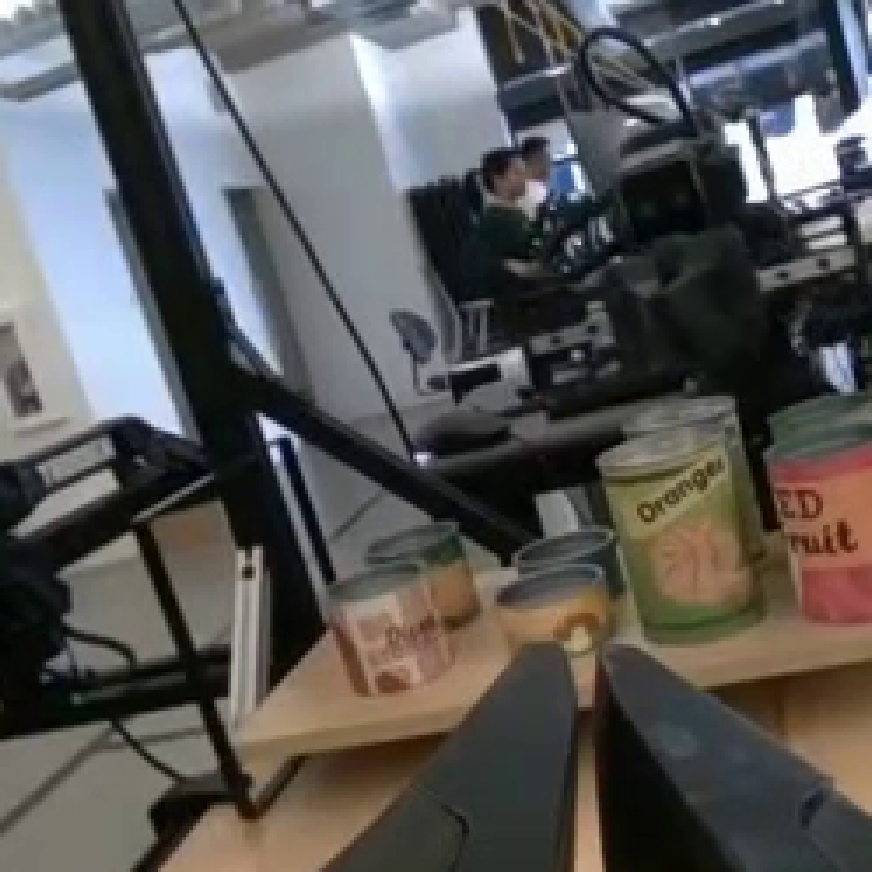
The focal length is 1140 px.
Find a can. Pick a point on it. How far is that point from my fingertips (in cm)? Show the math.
Where the fingertips would meet: pixel (593, 688), depth ~ 10.9 cm
Can: pixel (670, 471), depth ~ 56.4 cm
Forward = object depth - fingertip depth = 56.4 - 10.9 = 45.5 cm
Right of the fingertips ~ 8.2 cm
Down from the fingertips ~ -3.0 cm
Total distance = sqrt(forward**2 + right**2 + down**2) = sqrt(45.5**2 + 8.2**2 + (-3.0)**2) = 46.3 cm
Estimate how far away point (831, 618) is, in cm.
55.6
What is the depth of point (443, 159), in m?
5.626
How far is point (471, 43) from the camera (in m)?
5.588
